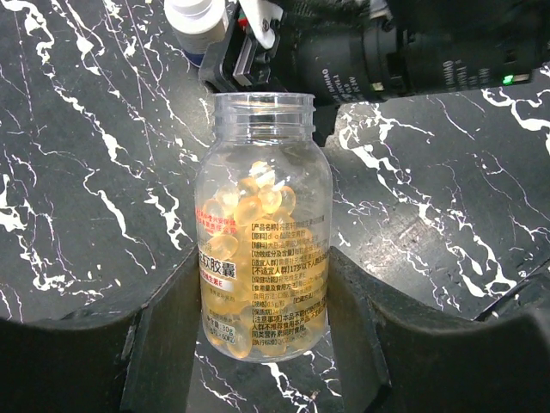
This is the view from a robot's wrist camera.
Guess how far the spot at pixel [472, 160] is from the lens. Give it in mm. Format: JSON

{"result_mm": 320}

Guess how far the spot at pixel [196, 50] is from the lens. Give it in mm. Format: JSON

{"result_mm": 298}

Guess how far the spot at pixel [459, 218] is from the lens. Give it in mm. Format: JSON

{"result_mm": 316}

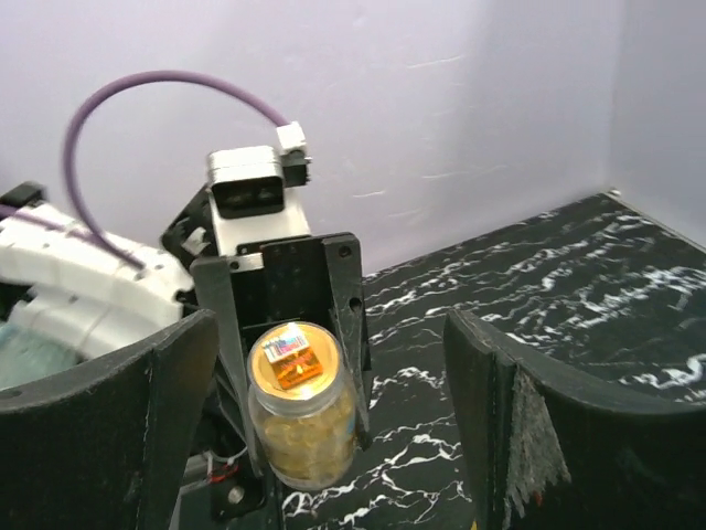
Guess how far the spot at pixel [365, 214] is from the lens. Give it in mm. Format: JSON

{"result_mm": 792}

Guess how far the spot at pixel [440, 66] is from the lens. Give it in mm. Format: JSON

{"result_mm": 678}

Guess how far the spot at pixel [49, 504] is from the lens. Give it in mm. Format: JSON

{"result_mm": 66}

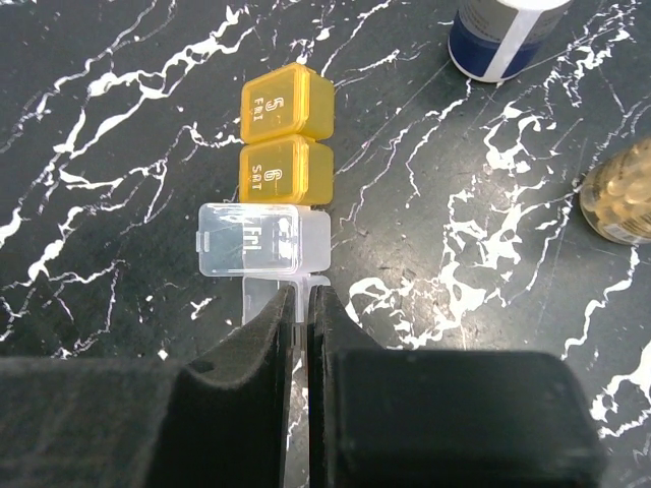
Guess how far the spot at pixel [65, 188] is from the lens. Give it in mm. Format: JSON

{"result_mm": 249}

Guess how far the spot at pixel [632, 353] is from the lens. Give it in mm. Format: JSON

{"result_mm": 210}

Guess how far the spot at pixel [532, 268] is from the lens. Give it in mm. Format: JSON

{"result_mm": 220}

